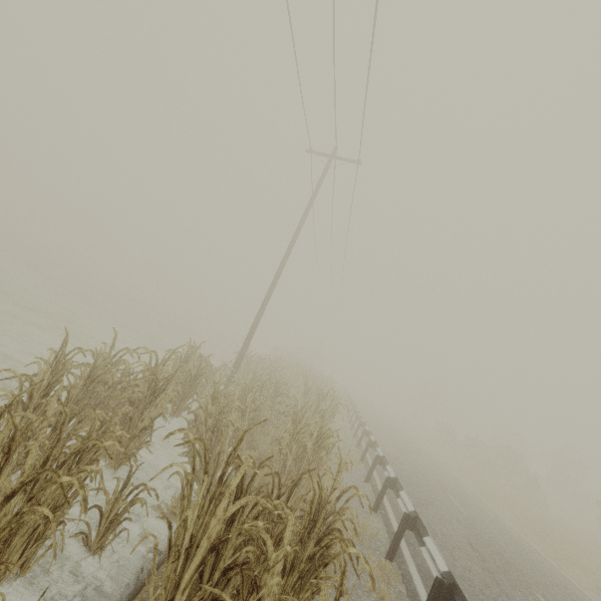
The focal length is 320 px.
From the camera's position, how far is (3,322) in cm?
948

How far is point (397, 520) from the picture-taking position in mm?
7837

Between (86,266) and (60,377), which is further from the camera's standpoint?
(86,266)

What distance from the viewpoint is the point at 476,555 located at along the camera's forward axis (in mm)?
7923

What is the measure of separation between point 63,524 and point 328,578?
8.05 ft

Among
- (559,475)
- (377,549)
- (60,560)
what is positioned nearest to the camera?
(60,560)

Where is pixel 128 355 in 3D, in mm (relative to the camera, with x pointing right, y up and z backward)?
(-6574, -2116, -12316)

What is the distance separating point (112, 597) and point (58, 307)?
14.2 metres

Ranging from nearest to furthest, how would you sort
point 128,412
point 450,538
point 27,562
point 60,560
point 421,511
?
1. point 27,562
2. point 60,560
3. point 128,412
4. point 450,538
5. point 421,511

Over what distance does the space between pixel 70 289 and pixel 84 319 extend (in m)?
7.15

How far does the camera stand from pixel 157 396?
5.48 m

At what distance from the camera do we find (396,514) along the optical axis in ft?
26.8

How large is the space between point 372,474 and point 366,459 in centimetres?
170

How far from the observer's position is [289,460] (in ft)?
20.7

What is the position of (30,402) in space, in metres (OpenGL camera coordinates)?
(-3.24, -1.23, -3.89)

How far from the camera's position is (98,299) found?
68.8 feet

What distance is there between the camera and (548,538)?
581 inches

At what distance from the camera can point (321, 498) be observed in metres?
3.36

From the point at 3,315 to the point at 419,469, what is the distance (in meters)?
17.4

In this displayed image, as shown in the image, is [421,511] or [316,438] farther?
[421,511]

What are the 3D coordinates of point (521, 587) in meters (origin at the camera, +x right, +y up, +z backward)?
(5.15, -6.68, -7.34)

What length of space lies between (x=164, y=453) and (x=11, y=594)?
12.6ft

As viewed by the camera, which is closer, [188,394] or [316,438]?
[316,438]
